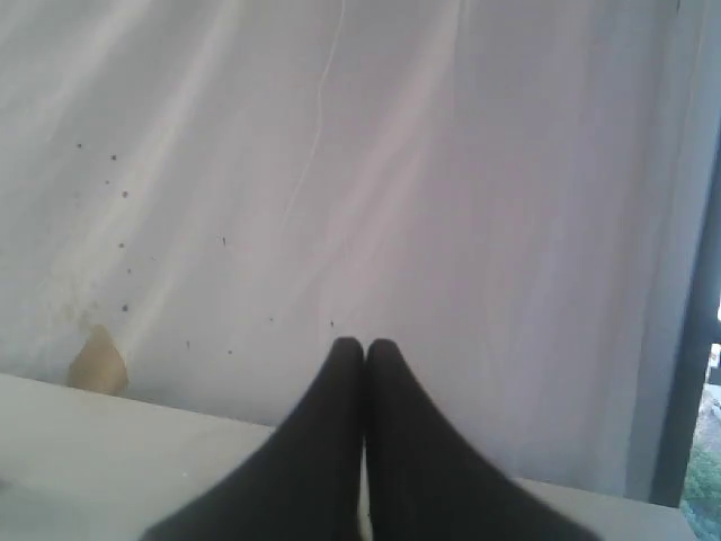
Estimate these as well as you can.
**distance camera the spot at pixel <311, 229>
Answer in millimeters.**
About 833 mm.

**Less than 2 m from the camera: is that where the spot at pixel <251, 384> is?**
Yes.

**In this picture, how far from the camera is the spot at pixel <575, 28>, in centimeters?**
About 73.5 cm.

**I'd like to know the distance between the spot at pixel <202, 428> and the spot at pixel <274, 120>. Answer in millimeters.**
About 473 mm.

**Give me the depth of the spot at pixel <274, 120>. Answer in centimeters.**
About 82.6 cm.

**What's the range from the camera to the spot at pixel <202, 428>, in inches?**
About 32.9 in.

